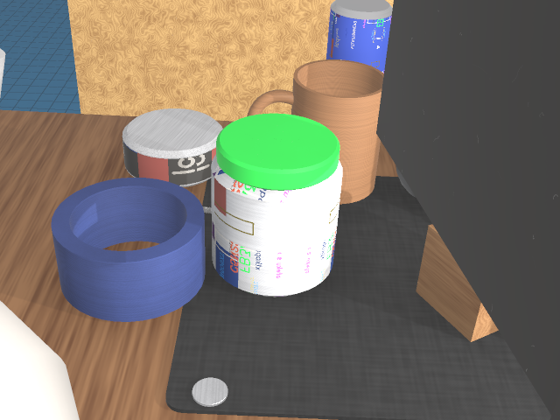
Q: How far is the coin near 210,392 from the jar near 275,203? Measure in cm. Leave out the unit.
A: 11.7
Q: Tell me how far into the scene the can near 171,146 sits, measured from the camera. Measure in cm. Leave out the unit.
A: 58.6
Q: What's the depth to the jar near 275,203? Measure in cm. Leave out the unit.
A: 44.3
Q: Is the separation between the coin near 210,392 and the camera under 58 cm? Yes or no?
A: Yes
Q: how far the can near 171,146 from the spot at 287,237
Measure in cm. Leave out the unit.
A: 17.3
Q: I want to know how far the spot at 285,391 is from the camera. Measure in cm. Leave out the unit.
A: 42.2
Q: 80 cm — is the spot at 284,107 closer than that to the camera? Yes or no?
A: No
